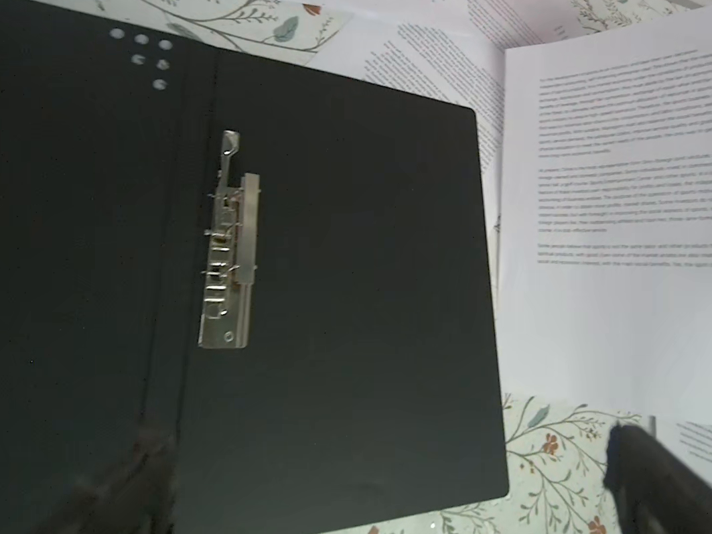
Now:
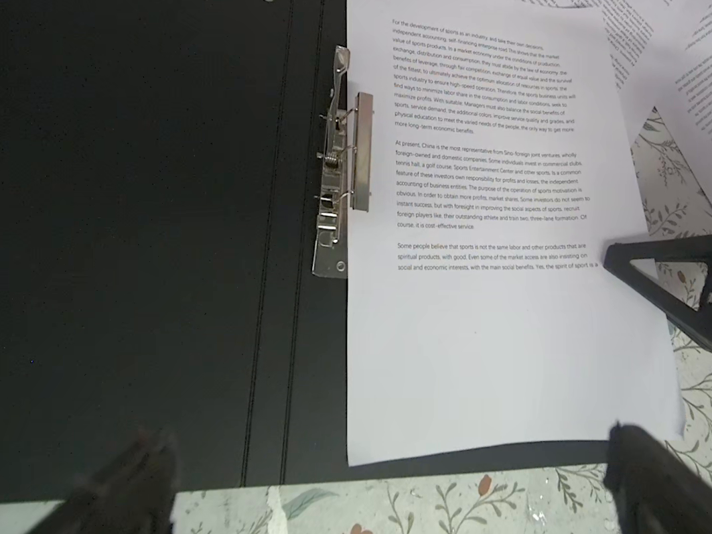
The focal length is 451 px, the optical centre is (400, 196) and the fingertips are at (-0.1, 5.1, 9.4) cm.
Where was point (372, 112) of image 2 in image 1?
[257, 191]
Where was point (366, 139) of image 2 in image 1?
[253, 215]
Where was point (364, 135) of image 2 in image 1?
[251, 211]
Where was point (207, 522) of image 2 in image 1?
out of view
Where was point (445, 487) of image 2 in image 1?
out of view
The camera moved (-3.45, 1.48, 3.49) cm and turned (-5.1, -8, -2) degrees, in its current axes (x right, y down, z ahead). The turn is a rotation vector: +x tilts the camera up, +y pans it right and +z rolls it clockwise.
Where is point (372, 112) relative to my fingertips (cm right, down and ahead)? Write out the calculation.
Match in image 1: (257, 191)
Lens distortion: small
With the camera's turn undone = (257, 191) rotated by (5.1, 8, 2) degrees = (324, 148)
Parallax in x = 324 − 372 = -48 px
Pixels from centre = 324 − 400 = -76 px
Depth = (focal length × move right − pixels from centre × move ahead) ÷ parallax = (451 × (-3.45) − (-76) × 3.49) ÷ (-48) = (-1555.95 − (-265.24)) ÷ (-48) = -1290.71 ÷ (-48) = 26.9 cm
Right of the camera ≈ -1.7 cm
Down from the camera ≈ -4.7 cm
From the fingertips = (right, down, depth) − fingertips = (-1.7, -4.7, 26.9) − (-0.1, 5.1, 9.4) = (-1.6, -9.8, 17.5) cm
Is that point where the fingertips would close? no
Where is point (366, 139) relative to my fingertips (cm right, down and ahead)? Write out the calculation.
Match in image 1: (253, 215)
Lens distortion: small
With the camera's turn undone = (253, 215) rotated by (5.1, 8, 2) degrees = (320, 171)
Parallax in x = 320 − 366 = -46 px
Pixels from centre = 320 − 400 = -80 px
Depth = (focal length × move right − pixels from centre × move ahead) ÷ parallax = (451 × (-3.45) − (-80) × 3.49) ÷ (-46) = (-1555.95 − (-279.2)) ÷ (-46) = -1276.75 ÷ (-46) = 27.8 cm
Right of the camera ≈ -2.1 cm
Down from the camera ≈ -3.3 cm
From the fingertips = (right, down, depth) − fingertips = (-2.1, -3.3, 27.8) − (-0.1, 5.1, 9.4) = (-2.0, -8.4, 18.4) cm
Is that point where the fingertips would close? no
